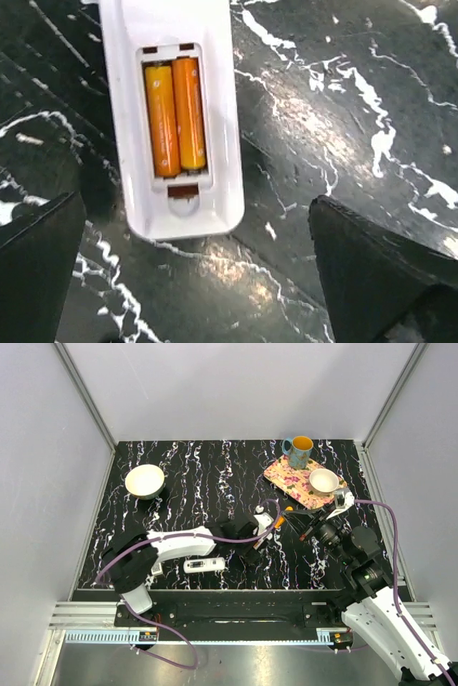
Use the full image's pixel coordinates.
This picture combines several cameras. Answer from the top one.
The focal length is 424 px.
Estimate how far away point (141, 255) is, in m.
0.19
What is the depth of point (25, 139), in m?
0.18
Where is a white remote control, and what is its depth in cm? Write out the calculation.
Pixel: (165, 17)
Endpoints: (108, 70), (231, 57)
Apparent size = sqrt((231 - 108)^2 + (70 - 57)^2) = 124 px
Real size ≈ 4.7 cm
Depth = focal length * real size / apparent size = 424 * 4.7 / 124 = 16.1 cm
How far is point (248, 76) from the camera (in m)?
0.18
